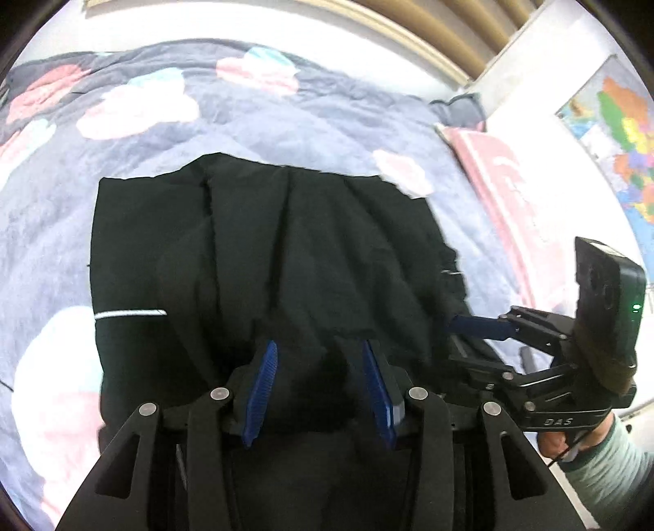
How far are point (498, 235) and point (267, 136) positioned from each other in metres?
0.67

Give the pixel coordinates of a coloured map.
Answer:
(621, 134)

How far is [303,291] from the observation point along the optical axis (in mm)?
189

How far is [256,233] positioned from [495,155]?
0.89m

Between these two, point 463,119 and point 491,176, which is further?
point 463,119

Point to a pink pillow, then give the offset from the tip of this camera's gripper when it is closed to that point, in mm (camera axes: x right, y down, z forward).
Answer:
(502,179), offset (590, -359, 489)

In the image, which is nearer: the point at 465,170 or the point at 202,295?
the point at 202,295

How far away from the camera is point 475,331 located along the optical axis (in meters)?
0.19

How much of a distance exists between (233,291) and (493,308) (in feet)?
1.64

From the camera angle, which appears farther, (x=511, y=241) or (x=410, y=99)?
(x=410, y=99)

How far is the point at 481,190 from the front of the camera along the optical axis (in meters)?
0.65

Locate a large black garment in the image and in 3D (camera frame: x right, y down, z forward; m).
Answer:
[286, 253], at (-0.027, -0.020, 0.194)

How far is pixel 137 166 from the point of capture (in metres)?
0.25

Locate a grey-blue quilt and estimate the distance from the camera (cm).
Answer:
[204,114], 34.7 cm

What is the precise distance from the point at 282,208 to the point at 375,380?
17.1cm

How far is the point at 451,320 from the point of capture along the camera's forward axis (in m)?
0.21

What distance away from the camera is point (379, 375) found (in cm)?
8.8

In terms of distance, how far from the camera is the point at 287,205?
8.56 inches

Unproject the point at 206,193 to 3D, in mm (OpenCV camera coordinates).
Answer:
(-108, -80, 211)

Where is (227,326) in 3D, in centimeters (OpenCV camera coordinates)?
(-6.4, 3.2, 16.2)

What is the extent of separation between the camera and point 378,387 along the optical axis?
8.3 centimetres
